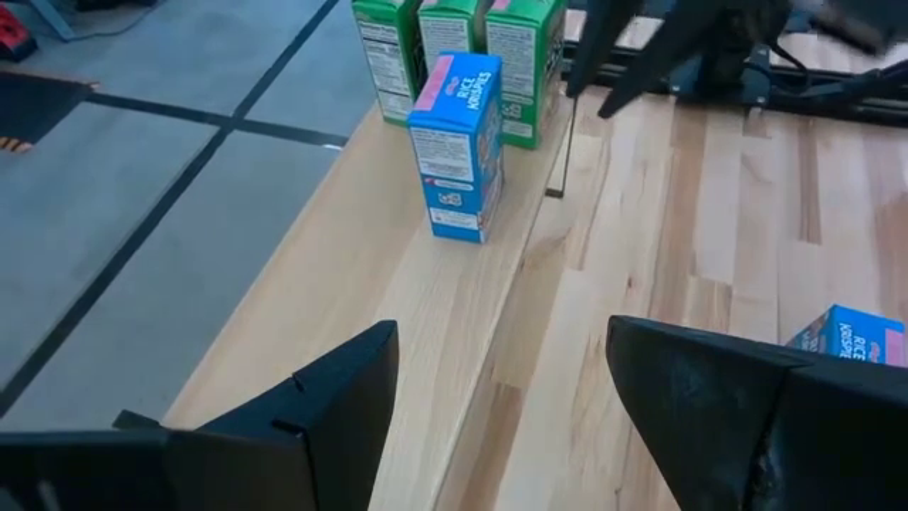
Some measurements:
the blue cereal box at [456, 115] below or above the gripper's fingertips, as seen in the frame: Above.
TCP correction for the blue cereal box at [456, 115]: Left: 12mm / up: 43mm.
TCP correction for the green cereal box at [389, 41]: Left: 67mm / up: 95mm.
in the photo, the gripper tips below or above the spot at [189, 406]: Above.
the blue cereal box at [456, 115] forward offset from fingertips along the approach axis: 191mm.
